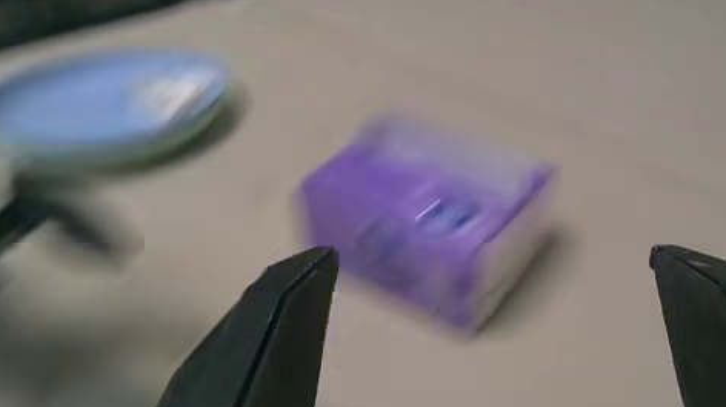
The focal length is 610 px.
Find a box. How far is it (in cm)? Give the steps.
Location: (431, 214)
Endpoints: (384, 288), (461, 137)
Size in the image = sqrt((461 - 384)^2 + (288 - 137)^2) = 169 px
Actual size ≈ 9.6 cm
Distance from the camera = focal length * actual size / size in the image = 610 * 9.6 / 169 = 34.7 cm
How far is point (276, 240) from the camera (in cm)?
40.5
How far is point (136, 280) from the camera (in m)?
0.373
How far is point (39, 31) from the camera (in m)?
1.063
